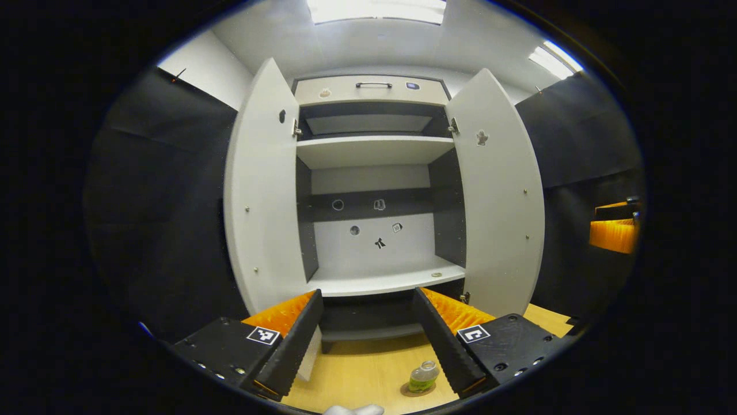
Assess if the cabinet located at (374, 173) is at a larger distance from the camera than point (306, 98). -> Yes.
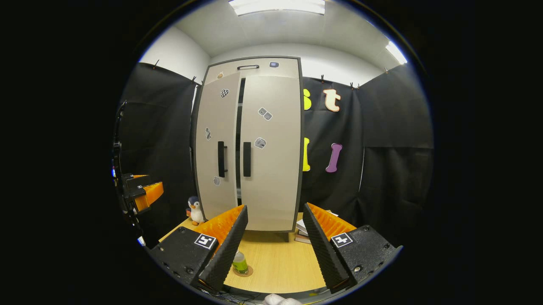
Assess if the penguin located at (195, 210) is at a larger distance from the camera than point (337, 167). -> No.
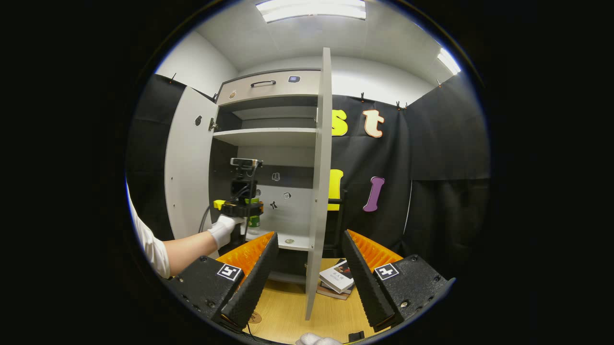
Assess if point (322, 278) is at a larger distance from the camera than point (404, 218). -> No.
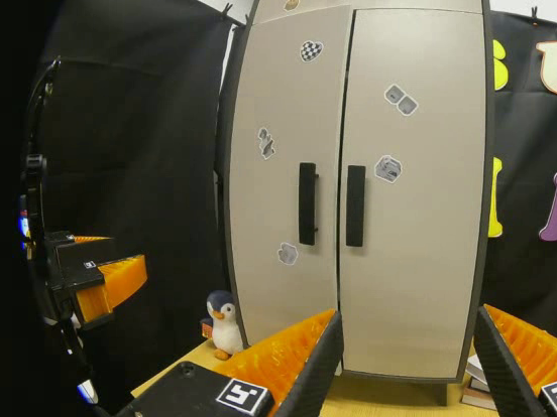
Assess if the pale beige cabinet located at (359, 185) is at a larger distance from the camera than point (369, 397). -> No.
